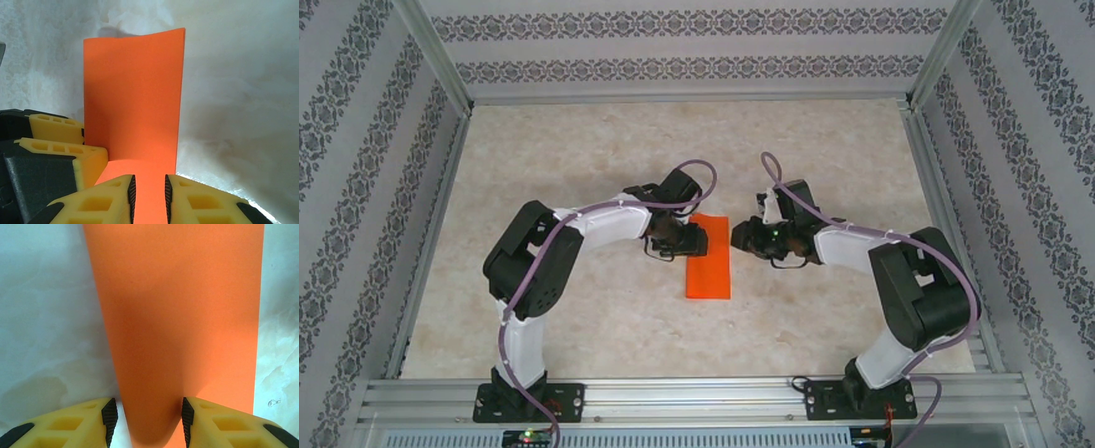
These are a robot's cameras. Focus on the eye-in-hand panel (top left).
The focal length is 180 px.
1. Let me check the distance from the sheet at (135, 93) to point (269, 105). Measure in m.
approx 0.087 m
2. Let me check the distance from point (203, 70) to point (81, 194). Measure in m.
approx 0.086 m
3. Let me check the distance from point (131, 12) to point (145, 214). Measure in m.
approx 0.157 m
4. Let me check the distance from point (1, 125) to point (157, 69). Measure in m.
approx 0.135 m
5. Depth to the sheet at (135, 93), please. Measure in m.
That's 0.139 m.
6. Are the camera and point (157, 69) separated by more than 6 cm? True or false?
True
